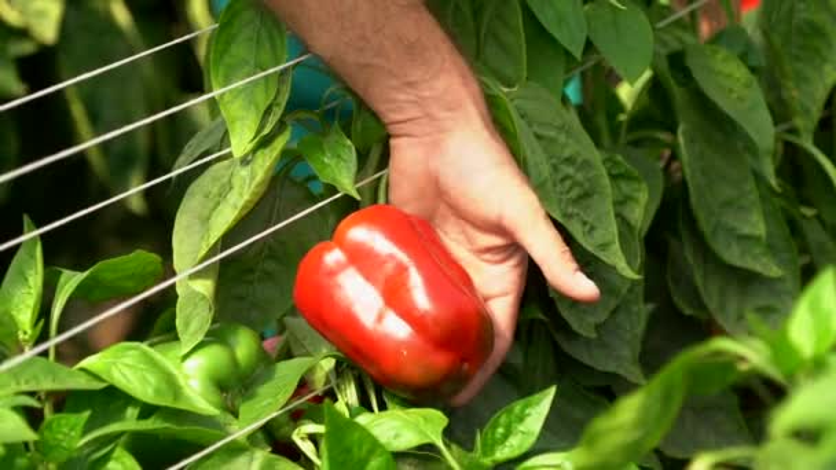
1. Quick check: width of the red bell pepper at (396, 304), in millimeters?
About 80 millimeters.
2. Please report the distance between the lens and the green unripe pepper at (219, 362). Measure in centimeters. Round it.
That's 142 centimeters.
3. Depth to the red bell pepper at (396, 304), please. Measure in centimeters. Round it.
Around 143 centimeters.
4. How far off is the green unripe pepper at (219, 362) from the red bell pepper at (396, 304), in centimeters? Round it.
They're about 10 centimeters apart.
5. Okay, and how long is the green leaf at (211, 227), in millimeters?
I make the green leaf at (211, 227) about 135 millimeters.
